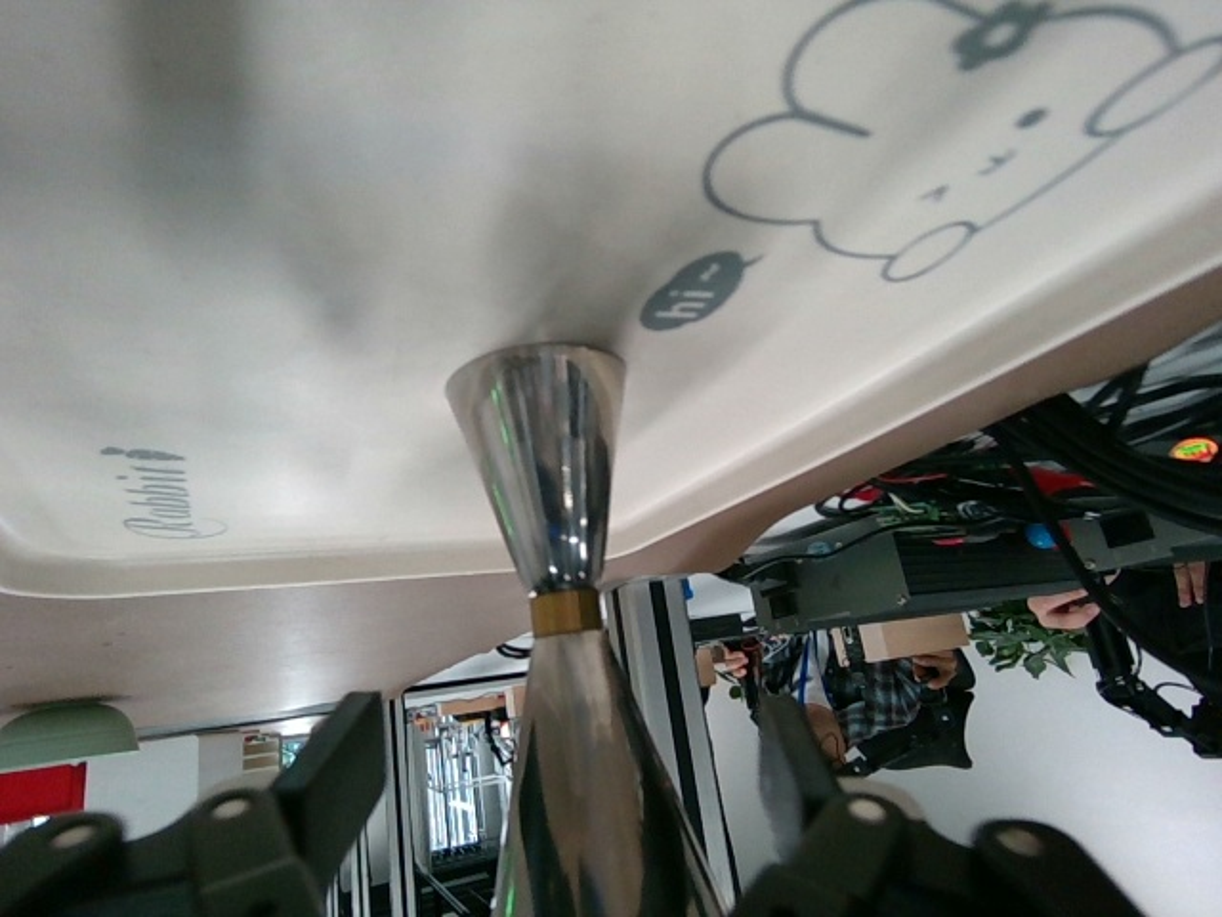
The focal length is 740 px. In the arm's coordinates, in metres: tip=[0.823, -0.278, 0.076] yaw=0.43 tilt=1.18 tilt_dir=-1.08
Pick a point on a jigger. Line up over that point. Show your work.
Jigger: pixel (600, 841)
Spot straight below the gripper: (525, 420)
Error right in the picture ≈ 0.005 m
Error up in the picture ≈ 0.038 m, after correcting for the viewing angle (in raw pixels, the point is below the landing spot)
Picture right, in the arm's axes = (cos(yaw), sin(yaw)) = (cos(0.43), sin(0.43)) = (0.909, 0.417)
Picture up, in the arm's axes = (-sin(yaw), cos(yaw)) = (-0.417, 0.909)
Move = error right × picture right + error up × picture up = 0.005 × (0.909, 0.417) + 0.038 × (-0.417, 0.909) = (-0.011, 0.037) m
Goal = tip + move = (0.823, -0.278) + (-0.011, 0.037) = (0.812, -0.241) m
Length of the move = √((-0.011)² + 0.037²) = 0.039 m
Lined up to begin with (within 0.02 m)? 0.039 ≥ 0.02, so no
